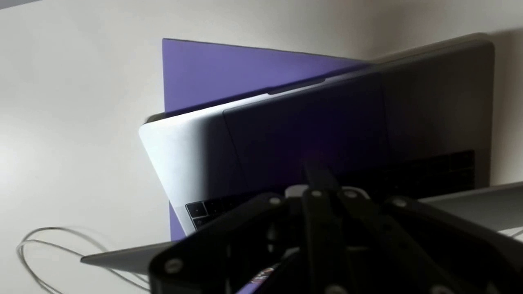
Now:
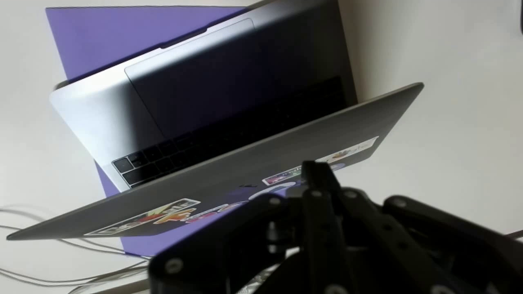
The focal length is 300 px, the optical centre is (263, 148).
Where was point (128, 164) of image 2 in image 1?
[202, 210]
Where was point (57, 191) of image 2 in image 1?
[123, 224]
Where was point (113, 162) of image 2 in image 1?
[187, 205]
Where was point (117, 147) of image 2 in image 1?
[195, 190]
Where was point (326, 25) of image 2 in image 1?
[471, 90]
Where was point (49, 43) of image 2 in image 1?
[151, 74]
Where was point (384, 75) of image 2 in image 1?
out of view
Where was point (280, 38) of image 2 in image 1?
[409, 99]
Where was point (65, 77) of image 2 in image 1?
[163, 109]
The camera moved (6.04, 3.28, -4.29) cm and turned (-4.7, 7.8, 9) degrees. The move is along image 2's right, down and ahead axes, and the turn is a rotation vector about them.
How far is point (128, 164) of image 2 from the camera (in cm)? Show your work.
Match in image 1: (202, 210)
Lens distortion: small
With the camera's turn undone = (202, 210) rotated by (4.7, -7.8, -9) degrees = (168, 199)
Disparity in x = 168 - 128 = 40 px
Pixels from centre = 168 - 263 = -95 px
Depth = (focal length × move right - pixels from centre × move ahead) / disparity = (300 × 6.04 - (-95) × (-4.29)) / 40 = (1812 - 407.55) / 40 = 1404.45 / 40 = 35.1 cm
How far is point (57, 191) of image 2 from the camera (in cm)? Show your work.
Match in image 1: (123, 224)
Lens distortion: small
With the camera's turn undone = (123, 224) rotated by (4.7, -7.8, -9) degrees = (86, 228)
Disparity in y = 228 - 191 = 37 px
Pixels from centre = 228 - 148 = 80 px
Depth = (focal length × move down - pixels from centre × move ahead) / disparity = (300 × 3.28 - 80 × (-4.29)) / 37 = (984 - (-343.2)) / 37 = 1327.2 / 37 = 35.9 cm
